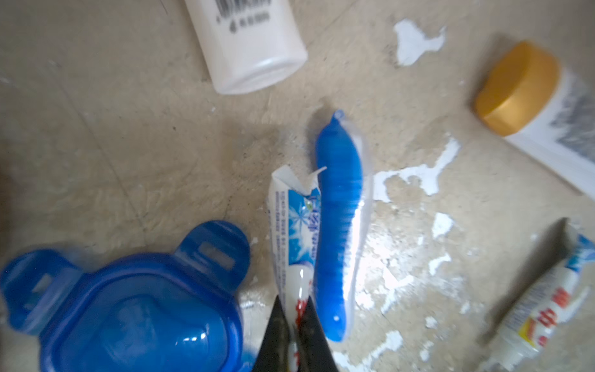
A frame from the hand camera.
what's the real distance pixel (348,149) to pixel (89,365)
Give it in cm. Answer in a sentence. Pixel (89,365) lies at a distance from pixel (348,149) of about 15.1 cm.
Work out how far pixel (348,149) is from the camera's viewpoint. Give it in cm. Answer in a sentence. Looking through the camera, pixel (348,149) is about 9.8 cm away.
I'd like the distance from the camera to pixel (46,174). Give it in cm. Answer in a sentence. The camera is separated from pixel (46,174) by 9.0 cm.
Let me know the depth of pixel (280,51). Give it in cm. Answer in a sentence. The range from the camera to pixel (280,51) is 7.9 cm.
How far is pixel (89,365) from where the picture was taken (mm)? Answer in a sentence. Pixel (89,365) has a depth from the camera of 97 mm.
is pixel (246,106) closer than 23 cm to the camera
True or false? true
